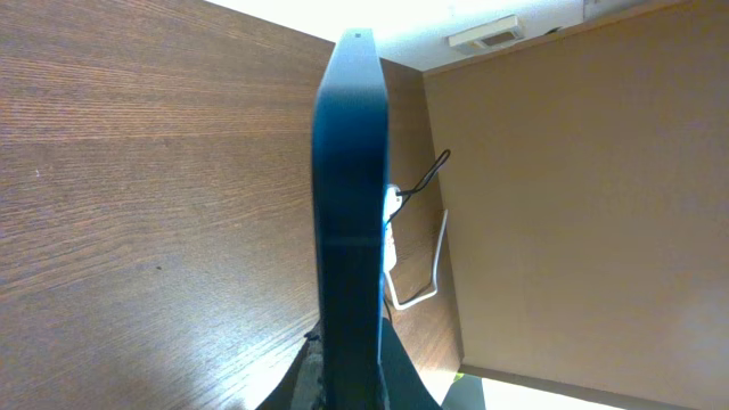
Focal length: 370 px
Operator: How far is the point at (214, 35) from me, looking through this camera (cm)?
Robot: Depth: 41.5cm.
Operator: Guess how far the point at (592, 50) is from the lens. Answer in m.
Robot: 0.760m from the camera.
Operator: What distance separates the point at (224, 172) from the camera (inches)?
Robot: That's 16.1in.
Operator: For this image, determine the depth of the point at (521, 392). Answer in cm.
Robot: That's 96.3cm.
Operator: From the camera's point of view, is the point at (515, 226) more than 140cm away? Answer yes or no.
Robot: No
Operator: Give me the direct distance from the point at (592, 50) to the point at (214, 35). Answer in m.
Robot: Looks like 0.740m.
